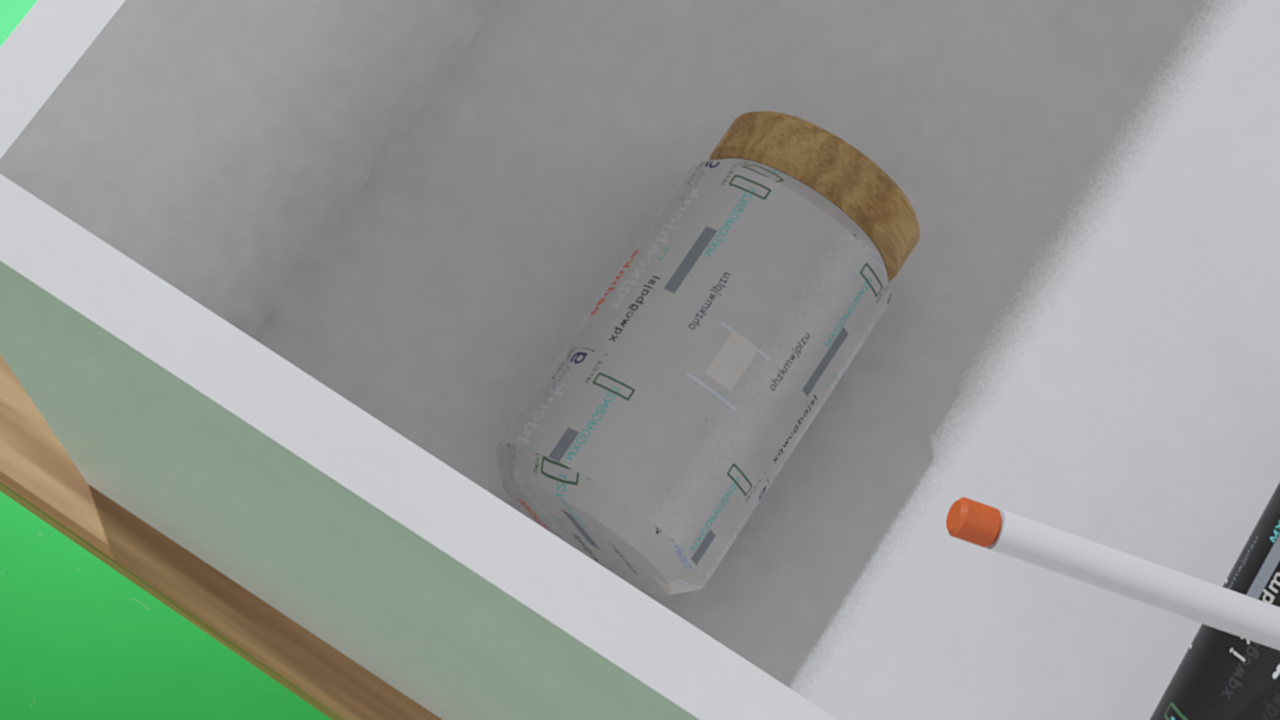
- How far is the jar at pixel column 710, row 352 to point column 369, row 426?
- 18.2 cm
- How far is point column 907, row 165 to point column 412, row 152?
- 13.3 cm
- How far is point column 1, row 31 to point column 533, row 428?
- 90.8 cm
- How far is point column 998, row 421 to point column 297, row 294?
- 18.7 cm
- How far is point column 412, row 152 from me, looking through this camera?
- 67.0 cm
